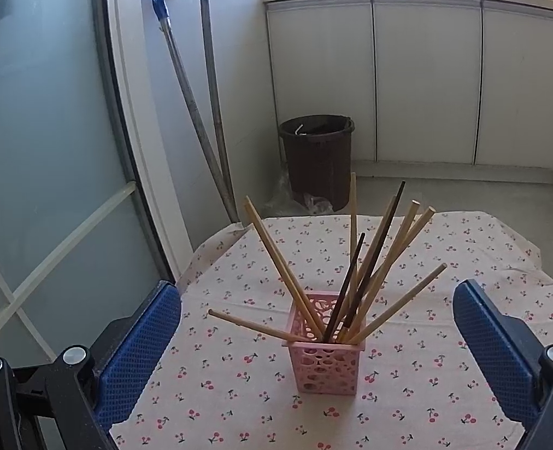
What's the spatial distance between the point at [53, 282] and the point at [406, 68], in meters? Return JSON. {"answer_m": 1.185}
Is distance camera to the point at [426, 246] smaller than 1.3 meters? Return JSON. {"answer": true}
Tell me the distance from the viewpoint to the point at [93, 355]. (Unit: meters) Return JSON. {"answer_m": 0.079}
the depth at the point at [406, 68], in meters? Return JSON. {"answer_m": 1.036}
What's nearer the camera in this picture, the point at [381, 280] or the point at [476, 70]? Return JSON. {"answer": "point at [381, 280]"}
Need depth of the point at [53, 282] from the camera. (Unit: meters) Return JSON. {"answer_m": 0.319}
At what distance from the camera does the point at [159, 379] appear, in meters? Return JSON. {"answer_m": 0.386}
